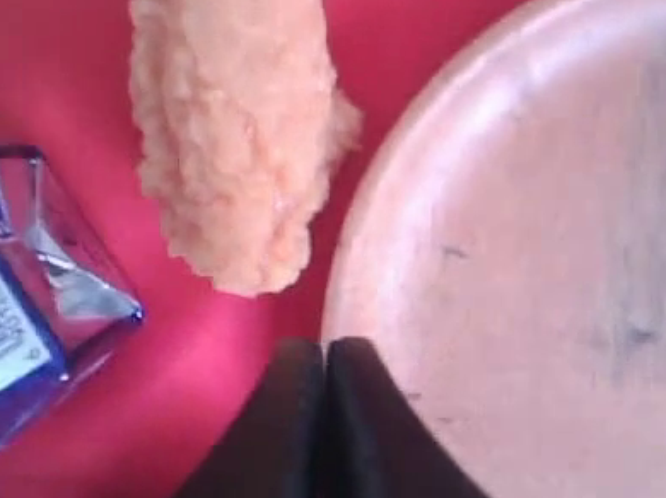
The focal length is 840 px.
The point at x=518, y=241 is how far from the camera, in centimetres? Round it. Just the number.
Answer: 16
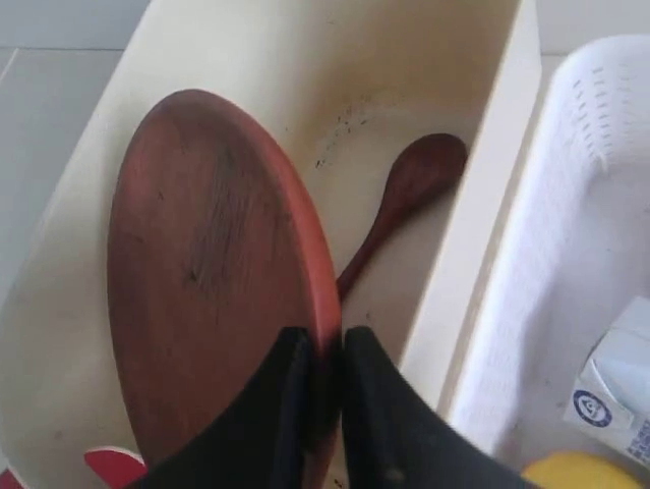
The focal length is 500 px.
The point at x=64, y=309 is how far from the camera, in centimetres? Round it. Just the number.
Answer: 23
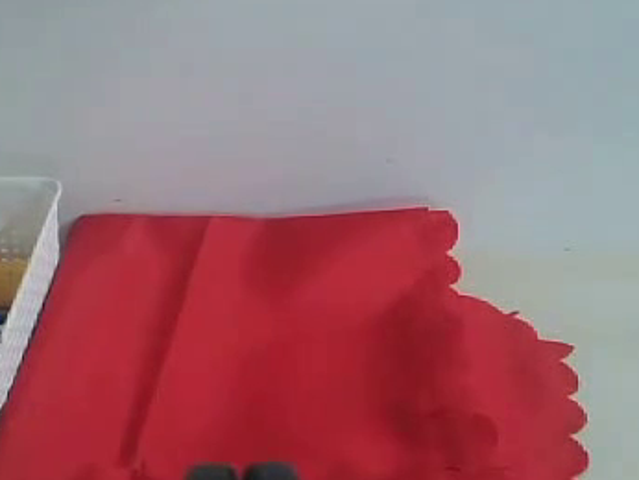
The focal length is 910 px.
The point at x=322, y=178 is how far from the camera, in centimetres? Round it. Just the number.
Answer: 71
